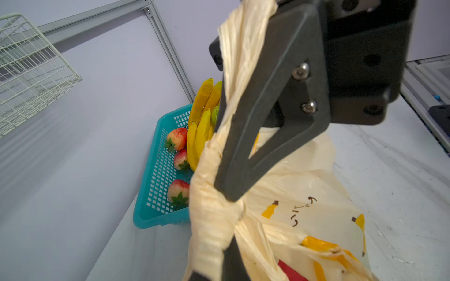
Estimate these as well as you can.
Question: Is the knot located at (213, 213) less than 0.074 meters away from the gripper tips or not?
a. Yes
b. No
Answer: a

